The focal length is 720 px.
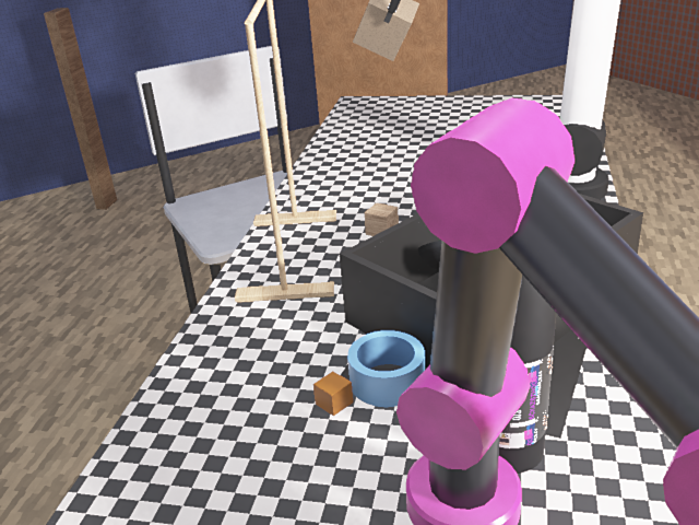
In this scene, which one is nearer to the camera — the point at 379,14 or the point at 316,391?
the point at 316,391

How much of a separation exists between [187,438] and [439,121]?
1.19 meters

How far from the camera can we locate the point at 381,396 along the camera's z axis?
91.6 cm

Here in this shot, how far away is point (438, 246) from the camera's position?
1.06m

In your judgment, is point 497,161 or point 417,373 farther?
point 417,373

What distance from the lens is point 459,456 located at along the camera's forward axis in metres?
0.67

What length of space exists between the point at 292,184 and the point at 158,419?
0.57m

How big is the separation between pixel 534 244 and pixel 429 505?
345 mm

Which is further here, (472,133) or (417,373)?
(417,373)

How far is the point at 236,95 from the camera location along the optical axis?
2119mm

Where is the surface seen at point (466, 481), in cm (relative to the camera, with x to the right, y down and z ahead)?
(11.6, 21.6, 71.2)

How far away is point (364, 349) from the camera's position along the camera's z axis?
0.97 m

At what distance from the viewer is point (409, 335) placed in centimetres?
97.4

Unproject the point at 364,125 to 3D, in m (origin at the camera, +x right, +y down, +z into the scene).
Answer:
(0.038, -0.353, 1.862)

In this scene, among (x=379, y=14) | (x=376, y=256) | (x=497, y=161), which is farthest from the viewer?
(x=379, y=14)

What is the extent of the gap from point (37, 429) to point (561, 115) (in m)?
1.61

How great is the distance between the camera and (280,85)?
1.27 m

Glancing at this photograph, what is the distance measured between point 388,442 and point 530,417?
0.18 metres

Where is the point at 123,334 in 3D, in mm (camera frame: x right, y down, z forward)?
(-746, 237, 2389)

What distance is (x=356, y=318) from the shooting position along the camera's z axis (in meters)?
1.07

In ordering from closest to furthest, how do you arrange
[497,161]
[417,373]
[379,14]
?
[497,161] < [417,373] < [379,14]

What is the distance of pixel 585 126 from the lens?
1322 millimetres

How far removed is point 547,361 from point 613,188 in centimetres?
79.3
